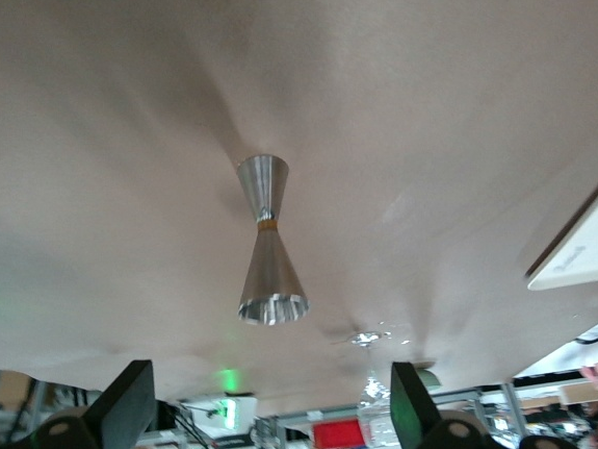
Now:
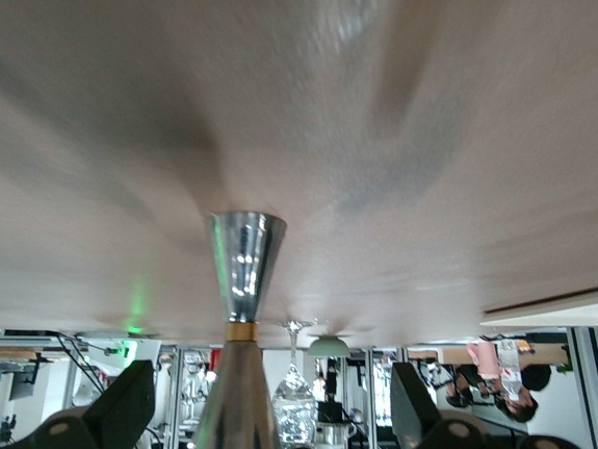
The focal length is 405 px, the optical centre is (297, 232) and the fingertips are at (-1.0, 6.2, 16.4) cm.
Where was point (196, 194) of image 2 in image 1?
[225, 146]
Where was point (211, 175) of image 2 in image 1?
[229, 125]
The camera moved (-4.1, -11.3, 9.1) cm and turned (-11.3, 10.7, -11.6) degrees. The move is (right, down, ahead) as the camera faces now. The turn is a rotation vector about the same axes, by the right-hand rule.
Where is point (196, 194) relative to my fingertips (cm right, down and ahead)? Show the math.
Match in image 1: (225, 146)
Lens distortion: small
With the camera's turn undone = (225, 146) rotated by (11.3, -10.7, 11.6) degrees = (166, 28)
Shift in y = 28 - 194 = -166 px
Pixels from centre = 28 - 232 = -204 px
Depth = (focal length × move down - pixels from centre × move ahead) / shift = (405 × (-11.3) - (-204) × 9.1) / (-166) = (-4576.5 - (-1856.4)) / (-166) = -2720.1 / (-166) = 16.4 cm
Right of the camera = (x - centre x) × depth / focal length = (196 - 297) × 16.4 / 405 = -4.1 cm
Down from the camera = (y - centre y) × depth / focal length = (194 - 232) × 16.4 / 405 = -1.5 cm
From the fingertips = (right, down, depth) - fingertips = (-4.1, -1.5, 16.4) - (-1.0, 6.2, 16.4) = (-3.1, -7.7, 0.0) cm
Between the fingers? no
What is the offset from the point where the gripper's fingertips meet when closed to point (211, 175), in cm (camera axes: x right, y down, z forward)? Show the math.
Match in image 1: (229, 125)
Lens distortion: small
With the camera's turn undone = (229, 125) rotated by (11.3, -10.7, 11.6) degrees = (174, 4)
Shift in y = 4 - 175 = -171 px
Pixels from centre = 4 - 232 = -228 px
Depth = (focal length × move down - pixels from centre × move ahead) / shift = (405 × (-11.3) - (-228) × 9.1) / (-171) = (-4576.5 - (-2074.8)) / (-171) = -2501.7 / (-171) = 14.6 cm
Right of the camera = (x - centre x) × depth / focal length = (211 - 297) × 14.6 / 405 = -3.1 cm
Down from the camera = (y - centre y) × depth / focal length = (175 - 232) × 14.6 / 405 = -2.1 cm
From the fingertips = (right, down, depth) - fingertips = (-3.1, -2.1, 14.6) - (-1.0, 6.2, 16.4) = (-2.1, -8.3, -1.8) cm
Between the fingers? no
